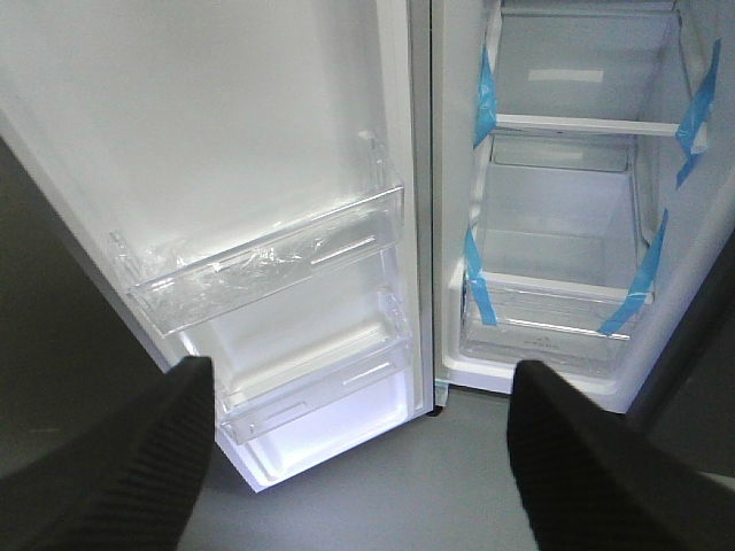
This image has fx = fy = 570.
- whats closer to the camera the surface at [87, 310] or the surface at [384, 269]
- the surface at [384, 269]
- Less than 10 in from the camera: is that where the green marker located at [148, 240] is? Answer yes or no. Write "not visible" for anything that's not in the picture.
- not visible
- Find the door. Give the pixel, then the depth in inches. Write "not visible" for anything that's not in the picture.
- [230, 138], 20.5 in
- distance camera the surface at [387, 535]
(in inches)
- 42.1 in
